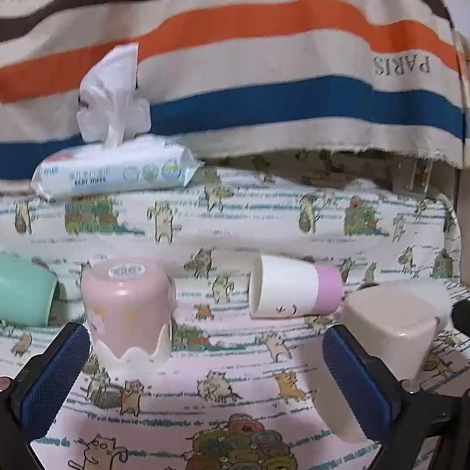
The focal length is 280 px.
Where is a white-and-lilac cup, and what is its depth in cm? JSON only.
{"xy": [296, 293], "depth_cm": 30.1}
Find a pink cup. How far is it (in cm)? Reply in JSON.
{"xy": [129, 309], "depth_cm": 21.6}
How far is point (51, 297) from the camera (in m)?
0.305
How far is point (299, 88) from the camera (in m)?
0.343
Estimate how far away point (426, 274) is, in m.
0.441
